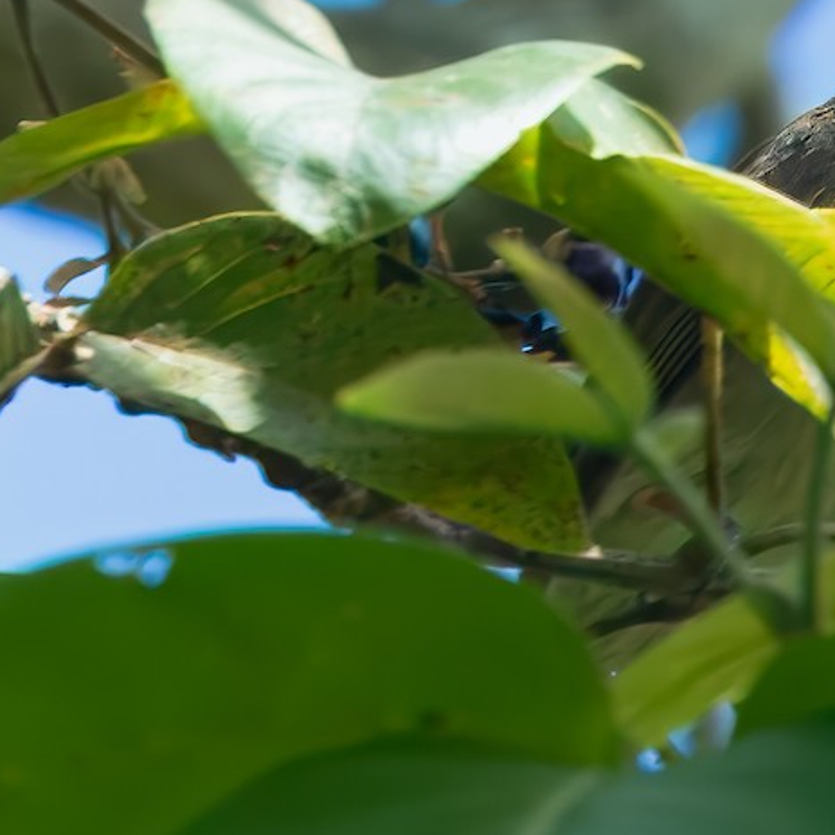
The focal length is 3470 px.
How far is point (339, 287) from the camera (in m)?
0.424
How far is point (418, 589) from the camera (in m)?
0.350
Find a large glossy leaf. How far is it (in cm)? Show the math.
Pixel: (305, 348)
Endpoints: (117, 267), (580, 504)
Span in pixels = sqrt((580 - 117)^2 + (504 - 267)^2) = 520 px
Physical span: about 6.3 cm
Depth = focal length * physical span / span in pixels = 3470 * 6.3 / 520 = 42.0 cm
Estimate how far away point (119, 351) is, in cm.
41.5
